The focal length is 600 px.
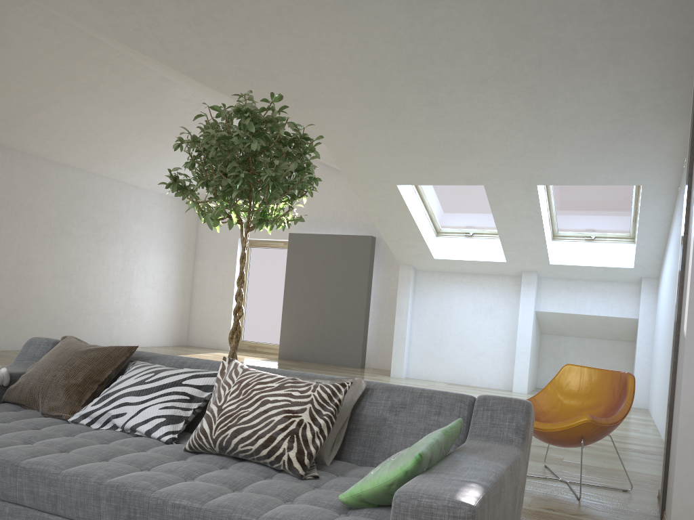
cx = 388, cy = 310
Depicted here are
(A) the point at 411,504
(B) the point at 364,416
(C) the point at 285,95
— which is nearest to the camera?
(A) the point at 411,504

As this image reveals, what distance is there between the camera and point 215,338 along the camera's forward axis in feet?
38.0

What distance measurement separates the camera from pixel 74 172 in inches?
360

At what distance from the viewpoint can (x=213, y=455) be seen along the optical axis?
2103mm

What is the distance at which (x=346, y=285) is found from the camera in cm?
1025

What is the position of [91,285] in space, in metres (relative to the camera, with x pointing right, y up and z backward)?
(-4.74, 0.39, -9.58)

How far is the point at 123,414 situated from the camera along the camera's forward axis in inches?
92.0

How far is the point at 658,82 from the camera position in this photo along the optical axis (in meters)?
4.89

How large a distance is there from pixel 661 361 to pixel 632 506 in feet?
11.7

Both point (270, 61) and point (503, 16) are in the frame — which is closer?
point (503, 16)

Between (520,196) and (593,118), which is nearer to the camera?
(593,118)

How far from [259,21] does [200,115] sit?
8.41ft

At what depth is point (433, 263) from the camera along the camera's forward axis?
29.2ft

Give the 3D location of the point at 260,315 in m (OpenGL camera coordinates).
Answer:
(-2.44, -0.11, -11.47)

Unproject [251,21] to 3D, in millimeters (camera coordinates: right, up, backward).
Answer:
(-1192, 2502, -5211)

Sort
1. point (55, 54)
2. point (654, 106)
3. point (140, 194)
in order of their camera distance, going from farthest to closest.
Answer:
1. point (140, 194)
2. point (55, 54)
3. point (654, 106)

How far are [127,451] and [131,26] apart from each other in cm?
492

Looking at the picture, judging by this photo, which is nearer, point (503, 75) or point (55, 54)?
point (503, 75)

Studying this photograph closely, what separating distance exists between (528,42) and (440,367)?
521cm

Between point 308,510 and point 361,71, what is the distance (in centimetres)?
473

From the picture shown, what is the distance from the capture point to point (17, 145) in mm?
8170

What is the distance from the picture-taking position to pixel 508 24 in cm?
467

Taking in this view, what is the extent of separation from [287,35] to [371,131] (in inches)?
53.0
